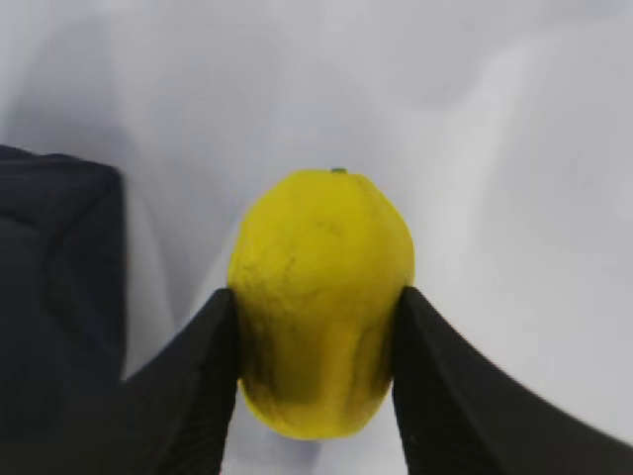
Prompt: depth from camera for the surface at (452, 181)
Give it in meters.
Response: 0.223

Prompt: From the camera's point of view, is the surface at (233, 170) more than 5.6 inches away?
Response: yes

